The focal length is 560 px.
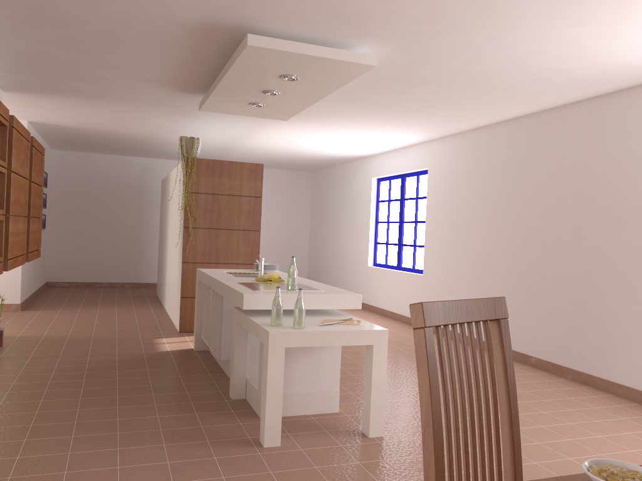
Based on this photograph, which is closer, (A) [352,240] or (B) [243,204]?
(B) [243,204]

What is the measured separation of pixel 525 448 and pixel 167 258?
5.95 metres

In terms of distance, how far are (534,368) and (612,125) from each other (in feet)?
7.65

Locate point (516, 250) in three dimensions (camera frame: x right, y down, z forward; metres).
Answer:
(2.01, 0.11, 5.72)

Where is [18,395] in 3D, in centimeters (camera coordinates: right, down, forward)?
(-207, 106, 380)

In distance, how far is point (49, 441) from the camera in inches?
119

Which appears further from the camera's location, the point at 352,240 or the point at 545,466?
the point at 352,240

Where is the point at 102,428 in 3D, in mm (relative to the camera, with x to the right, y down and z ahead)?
(-1279, 1103, 3254)

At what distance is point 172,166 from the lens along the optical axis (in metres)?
10.8

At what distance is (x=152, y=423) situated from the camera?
337 cm

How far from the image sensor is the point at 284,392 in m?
3.61

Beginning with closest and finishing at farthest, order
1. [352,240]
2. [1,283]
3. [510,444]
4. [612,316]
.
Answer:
[510,444], [612,316], [1,283], [352,240]

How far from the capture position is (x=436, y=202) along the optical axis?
717 cm

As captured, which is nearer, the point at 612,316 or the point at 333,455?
the point at 333,455

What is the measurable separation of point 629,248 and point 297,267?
25.9 ft

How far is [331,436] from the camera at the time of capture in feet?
10.8

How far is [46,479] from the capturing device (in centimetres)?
258

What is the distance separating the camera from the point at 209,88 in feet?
16.9

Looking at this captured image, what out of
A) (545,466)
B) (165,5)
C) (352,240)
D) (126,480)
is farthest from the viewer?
(352,240)

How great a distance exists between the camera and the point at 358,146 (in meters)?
8.14

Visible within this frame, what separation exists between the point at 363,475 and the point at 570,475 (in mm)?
1831

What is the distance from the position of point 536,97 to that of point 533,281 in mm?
1766

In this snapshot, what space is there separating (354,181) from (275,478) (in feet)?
24.1
